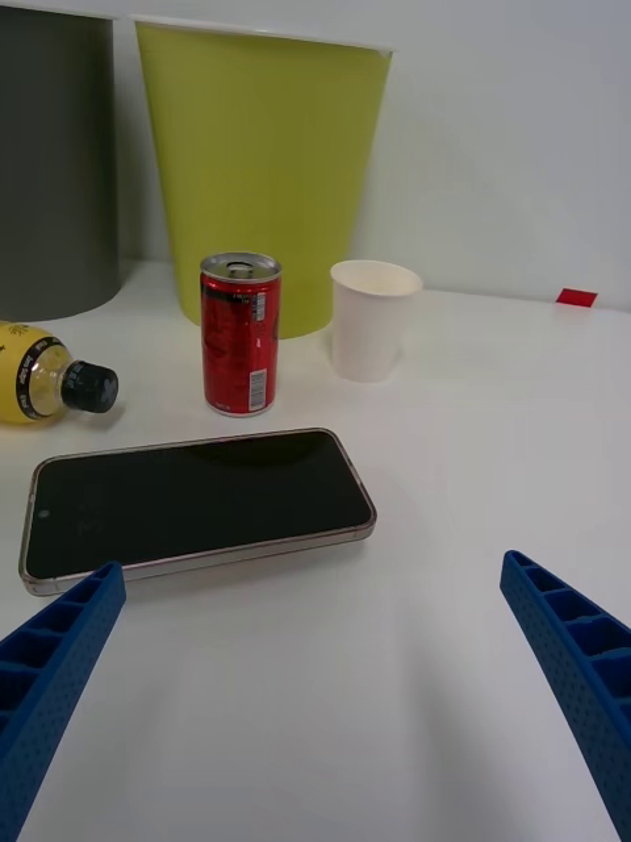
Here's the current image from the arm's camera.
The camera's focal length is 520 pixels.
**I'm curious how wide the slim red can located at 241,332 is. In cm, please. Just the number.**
5.0

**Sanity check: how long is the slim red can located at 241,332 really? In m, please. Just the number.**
0.112

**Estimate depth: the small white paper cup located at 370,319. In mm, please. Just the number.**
387

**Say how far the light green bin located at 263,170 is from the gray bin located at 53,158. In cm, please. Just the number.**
16.4

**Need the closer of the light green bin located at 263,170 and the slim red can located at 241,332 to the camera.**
slim red can

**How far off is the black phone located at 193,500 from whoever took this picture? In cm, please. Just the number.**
25.3

